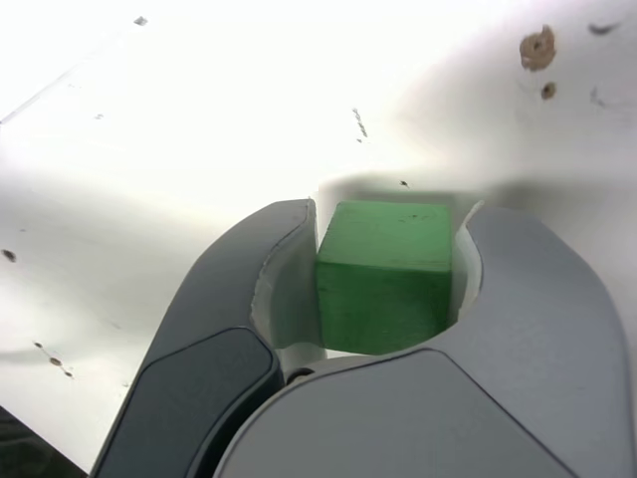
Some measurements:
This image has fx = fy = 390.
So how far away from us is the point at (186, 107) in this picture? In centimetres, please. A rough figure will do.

About 17 centimetres

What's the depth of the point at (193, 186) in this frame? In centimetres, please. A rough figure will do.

About 19 centimetres

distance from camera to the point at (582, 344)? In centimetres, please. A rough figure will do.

About 6 centimetres

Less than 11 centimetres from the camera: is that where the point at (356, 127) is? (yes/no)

No

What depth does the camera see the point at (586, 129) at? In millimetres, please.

About 136 millimetres

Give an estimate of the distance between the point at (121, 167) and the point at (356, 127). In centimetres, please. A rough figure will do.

About 12 centimetres

